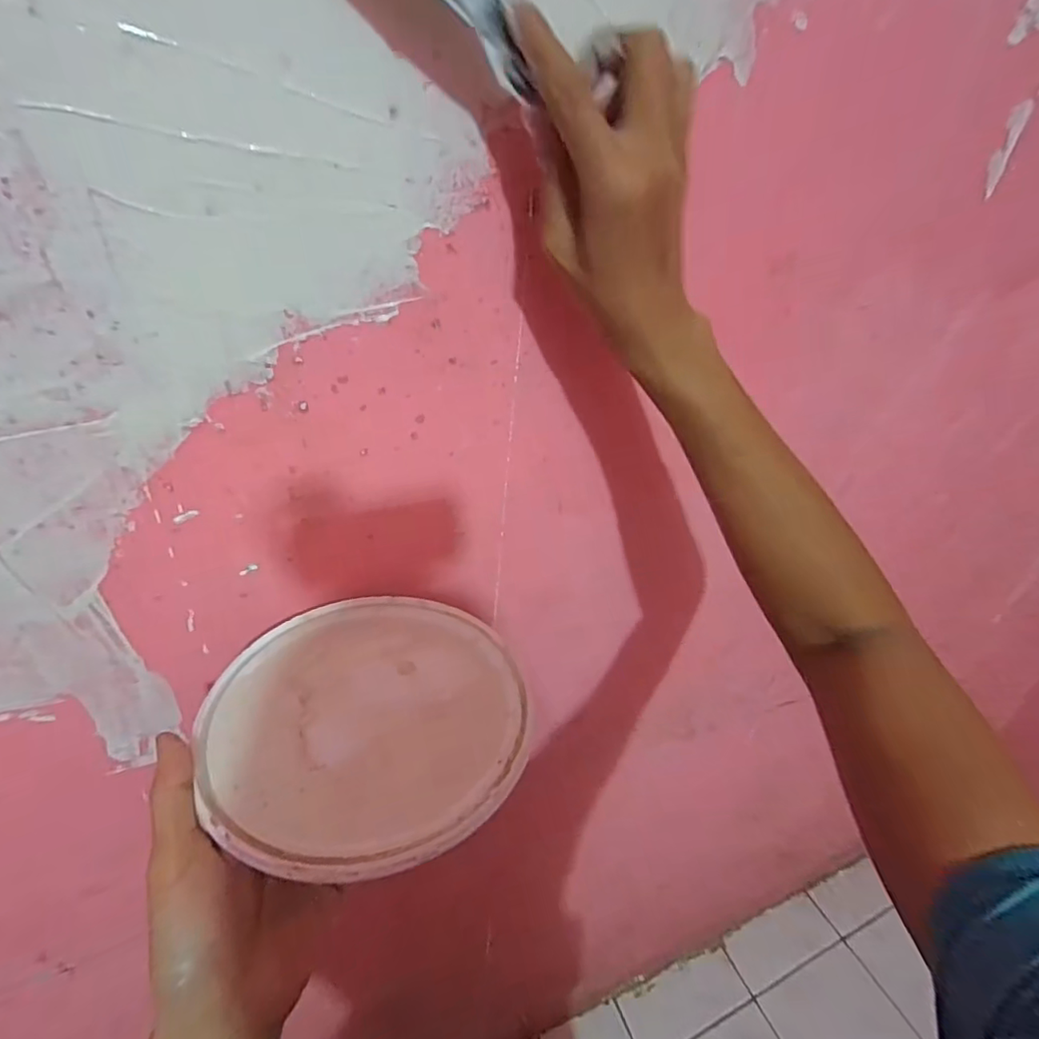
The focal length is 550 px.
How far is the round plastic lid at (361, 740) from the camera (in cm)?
30.8
